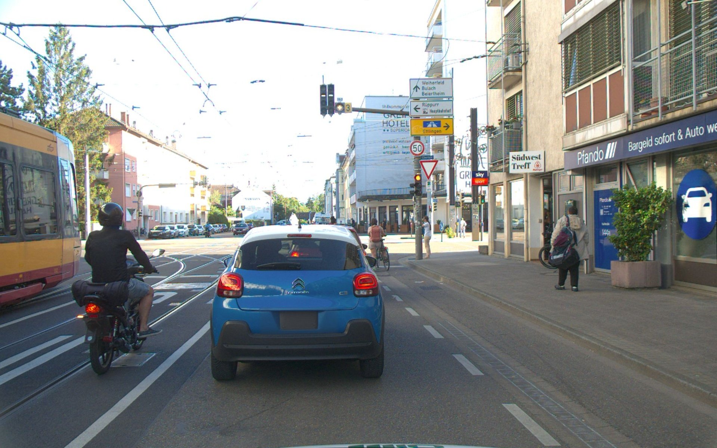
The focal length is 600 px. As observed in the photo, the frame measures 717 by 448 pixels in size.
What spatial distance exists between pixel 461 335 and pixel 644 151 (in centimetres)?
571

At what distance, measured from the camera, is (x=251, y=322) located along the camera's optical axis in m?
5.46

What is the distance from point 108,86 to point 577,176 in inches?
538

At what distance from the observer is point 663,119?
416 inches

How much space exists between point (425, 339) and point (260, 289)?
3.31m

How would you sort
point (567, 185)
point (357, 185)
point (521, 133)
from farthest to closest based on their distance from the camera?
point (357, 185)
point (521, 133)
point (567, 185)

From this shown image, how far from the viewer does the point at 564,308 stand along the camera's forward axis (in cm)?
951

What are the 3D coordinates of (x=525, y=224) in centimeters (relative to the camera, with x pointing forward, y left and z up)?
(1895, -507, -14)

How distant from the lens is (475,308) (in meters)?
10.7

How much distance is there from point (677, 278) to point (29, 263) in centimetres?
1190

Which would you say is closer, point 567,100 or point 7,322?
point 7,322

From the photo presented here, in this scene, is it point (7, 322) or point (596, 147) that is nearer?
point (7, 322)

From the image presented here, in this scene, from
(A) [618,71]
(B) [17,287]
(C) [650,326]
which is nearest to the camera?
(C) [650,326]

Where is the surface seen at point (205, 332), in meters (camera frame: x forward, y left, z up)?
(8.57, 2.26, -1.52)

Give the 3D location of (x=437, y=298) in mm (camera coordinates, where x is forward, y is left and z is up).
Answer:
(12434, -1500, -1528)

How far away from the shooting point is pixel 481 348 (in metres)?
7.55

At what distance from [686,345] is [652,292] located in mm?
4272

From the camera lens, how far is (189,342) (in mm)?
7750

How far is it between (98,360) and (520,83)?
55.1ft

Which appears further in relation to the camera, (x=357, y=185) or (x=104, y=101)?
(x=357, y=185)

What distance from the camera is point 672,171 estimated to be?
11.5m

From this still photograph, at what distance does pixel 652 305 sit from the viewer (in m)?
9.35

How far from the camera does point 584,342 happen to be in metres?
7.55
